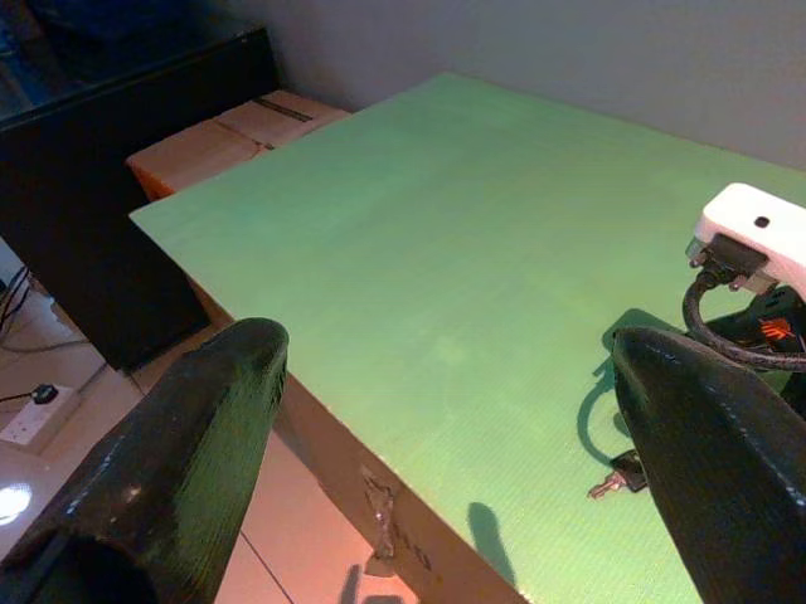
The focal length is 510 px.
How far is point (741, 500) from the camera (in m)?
0.064
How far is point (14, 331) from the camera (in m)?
1.121
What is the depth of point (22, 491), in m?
0.860
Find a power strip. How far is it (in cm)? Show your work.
Position in the image: (34, 427)
Edge pixels: (25, 404), (56, 432)
Apparent size = sqrt((56 - 25)^2 + (432 - 404)^2) = 42 px
True size: about 8.0 cm
Distance from the camera = focal length * true size / apparent size = 510 * 8.0 / 42 = 97.1 cm
